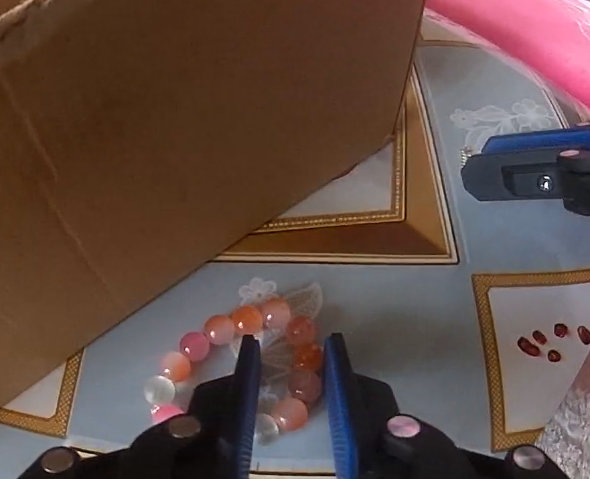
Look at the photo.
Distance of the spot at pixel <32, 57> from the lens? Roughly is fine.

approximately 0.06 metres

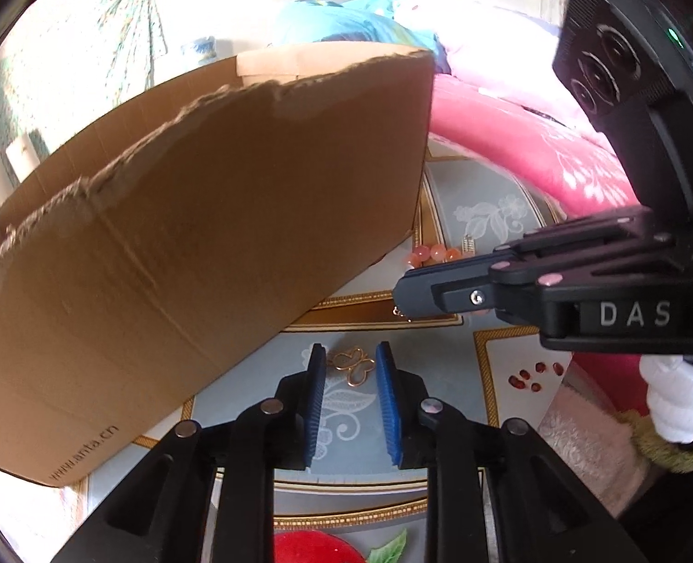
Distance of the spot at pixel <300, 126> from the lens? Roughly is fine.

approximately 0.08 metres

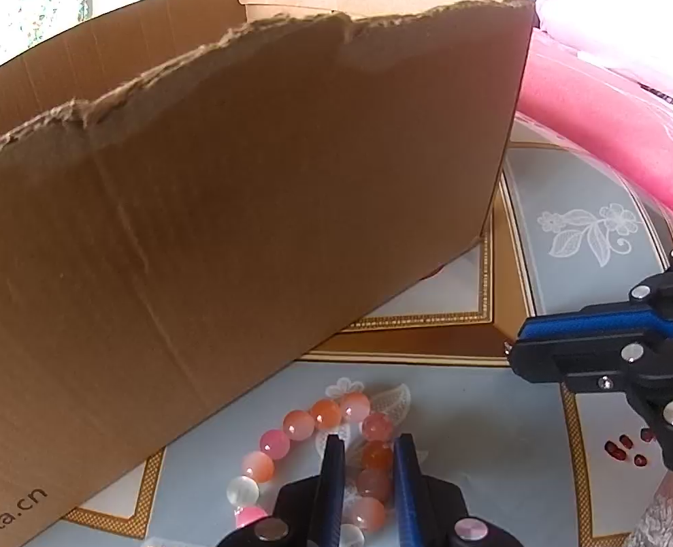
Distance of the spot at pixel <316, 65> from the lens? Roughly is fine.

approximately 0.08 metres

